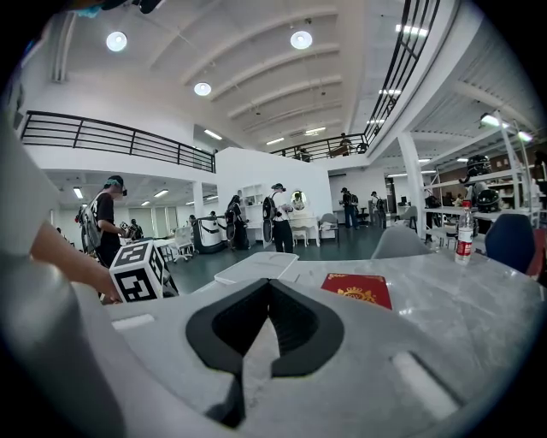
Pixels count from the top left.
The surface at <323, 269> closer than the surface at <246, 103>? yes
Check which of the surface at <380, 209> and the surface at <344, 277> is farther from the camera. the surface at <380, 209>
the surface at <314, 168> further than 4.5 ft from cam yes
Depth of the surface at <230, 223> from the viewer? around 10.7 ft
Checking: how far is the surface at <256, 130> from my camera right now? around 21.0 ft
